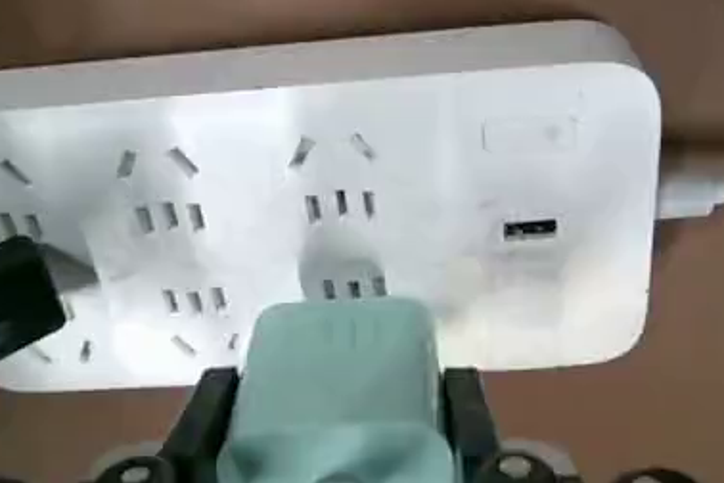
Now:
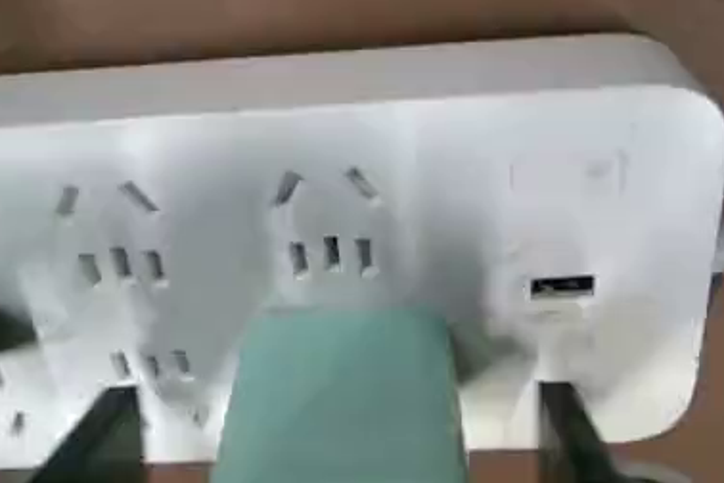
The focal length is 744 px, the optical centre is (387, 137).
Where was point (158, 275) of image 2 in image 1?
[199, 224]
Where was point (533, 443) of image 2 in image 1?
[507, 365]
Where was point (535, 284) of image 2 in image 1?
[508, 228]
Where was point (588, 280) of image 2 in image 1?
[552, 224]
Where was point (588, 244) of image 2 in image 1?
[550, 194]
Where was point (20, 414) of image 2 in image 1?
[87, 343]
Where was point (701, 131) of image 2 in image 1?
[638, 100]
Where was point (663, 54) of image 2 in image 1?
[610, 36]
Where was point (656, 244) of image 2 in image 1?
[605, 193]
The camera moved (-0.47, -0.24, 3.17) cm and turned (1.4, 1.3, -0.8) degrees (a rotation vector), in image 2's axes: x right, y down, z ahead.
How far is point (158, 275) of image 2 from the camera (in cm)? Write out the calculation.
In image 1: (199, 224)
Lens distortion: small
Without the rotation = (199, 224) rotated by (-1.4, -1.3, 0.8) degrees = (179, 240)
Disparity in y = 240 - 275 = -35 px
Pixels from centre = 240 - 137 = 103 px
Depth = (focal length × move down - pixels from centre × move ahead) / disparity = (744 × (-0.24) - 103 × 3.17) / (-35) = (-178.56 - 326.51) / (-35) = -505.07 / (-35) = 14.4 cm
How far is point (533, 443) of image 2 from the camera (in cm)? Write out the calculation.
In image 1: (507, 365)
Lens distortion: small
Without the rotation = (507, 365) rotated by (-1.4, -1.3, 0.8) degrees = (487, 386)
Disparity in y = 386 - 443 = -57 px
Pixels from centre = 386 - 137 = 249 px
Depth = (focal length × move down - pixels from centre × move ahead) / disparity = (744 × (-0.24) - 249 × 3.17) / (-57) = (-178.56 - 789.33) / (-57) = -967.89 / (-57) = 17.0 cm
